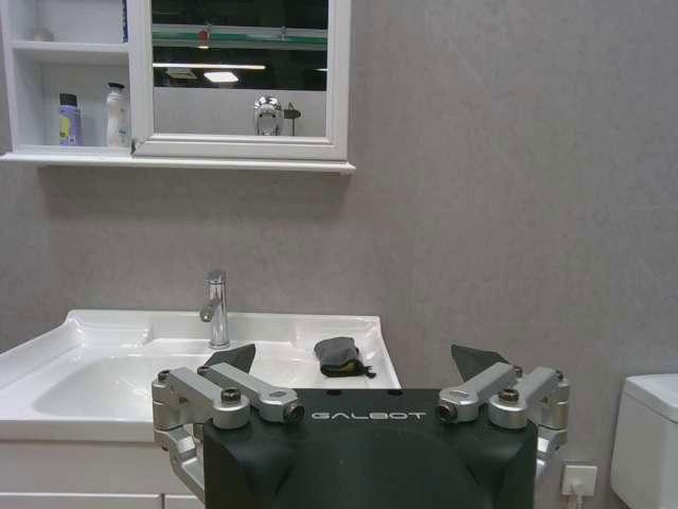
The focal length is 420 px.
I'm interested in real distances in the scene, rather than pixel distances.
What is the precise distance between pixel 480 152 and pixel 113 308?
1018 mm

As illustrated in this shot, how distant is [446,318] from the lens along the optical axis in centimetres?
109.2

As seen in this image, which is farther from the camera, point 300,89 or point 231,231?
point 231,231

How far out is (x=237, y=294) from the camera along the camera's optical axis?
107.5cm

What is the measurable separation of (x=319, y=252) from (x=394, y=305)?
241mm

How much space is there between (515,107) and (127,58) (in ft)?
3.045

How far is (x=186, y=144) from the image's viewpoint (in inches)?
35.60

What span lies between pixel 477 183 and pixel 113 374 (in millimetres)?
972

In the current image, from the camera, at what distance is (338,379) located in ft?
2.833

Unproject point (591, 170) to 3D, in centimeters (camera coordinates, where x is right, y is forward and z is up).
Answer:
(65.1, 103.6, 22.2)

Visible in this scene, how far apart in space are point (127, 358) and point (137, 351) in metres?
0.038

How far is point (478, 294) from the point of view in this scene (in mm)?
1082

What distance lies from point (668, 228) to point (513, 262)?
1.336 feet

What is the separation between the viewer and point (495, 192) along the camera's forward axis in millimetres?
1043

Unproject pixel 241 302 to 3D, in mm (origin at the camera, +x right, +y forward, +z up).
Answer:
(-241, 1079, -116)

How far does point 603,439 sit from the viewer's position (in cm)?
113.6

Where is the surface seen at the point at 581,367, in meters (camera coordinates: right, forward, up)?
(0.669, 1.111, -0.296)

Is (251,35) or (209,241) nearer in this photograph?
(251,35)

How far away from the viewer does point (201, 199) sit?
103.6 cm

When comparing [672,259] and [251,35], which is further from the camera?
[672,259]

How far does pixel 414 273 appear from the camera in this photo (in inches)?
42.26
